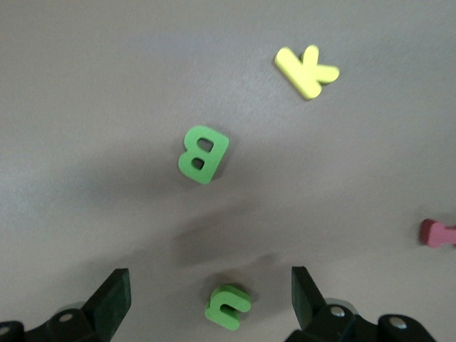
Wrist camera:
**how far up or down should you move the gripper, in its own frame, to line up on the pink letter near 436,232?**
The gripper's vertical error to the pink letter near 436,232, expressed in its own frame, is 2.1 centimeters up.

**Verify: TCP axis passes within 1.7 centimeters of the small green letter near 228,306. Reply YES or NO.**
NO

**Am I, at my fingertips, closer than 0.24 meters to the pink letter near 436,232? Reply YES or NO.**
YES

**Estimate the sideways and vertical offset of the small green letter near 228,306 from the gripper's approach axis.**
The sideways and vertical offset from the gripper's axis to the small green letter near 228,306 is 1.0 centimeters right and 3.0 centimeters down.

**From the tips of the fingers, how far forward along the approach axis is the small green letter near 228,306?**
The remaining forward travel before the fingers are even with the small green letter near 228,306 is 1.3 centimeters.

